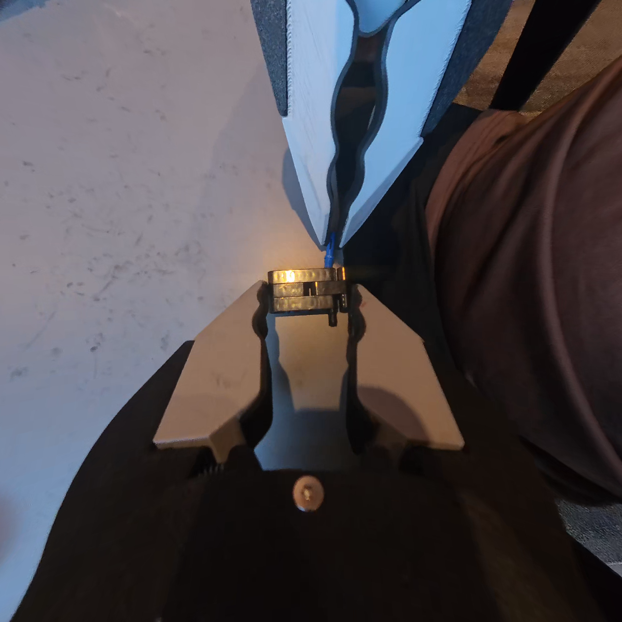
**Question:** If I'm looking through this camera, how far away is the blue pin @ [329, 252]?
**Answer:** 15.4 centimetres

**Question:** If I'm looking through this camera, how far away is pixel [307, 409]?
**Answer:** 14.5 centimetres

**Question:** Guess how far pixel [139, 20] is from the lens.
**Answer:** 18.0 centimetres

**Question:** How far from the camera would you say pixel [511, 315] is?
**Answer:** 17.3 centimetres

**Question:** For this image, determine the depth of pixel [73, 457].
**Answer:** 13.8 centimetres

**Question:** Along the viewing direction, how far away is pixel [413, 461]?
**Answer:** 6.1 centimetres

**Question:** How much further from the camera does pixel [242, 126] appear to be than pixel [59, 492]?
**Answer:** 3.4 centimetres

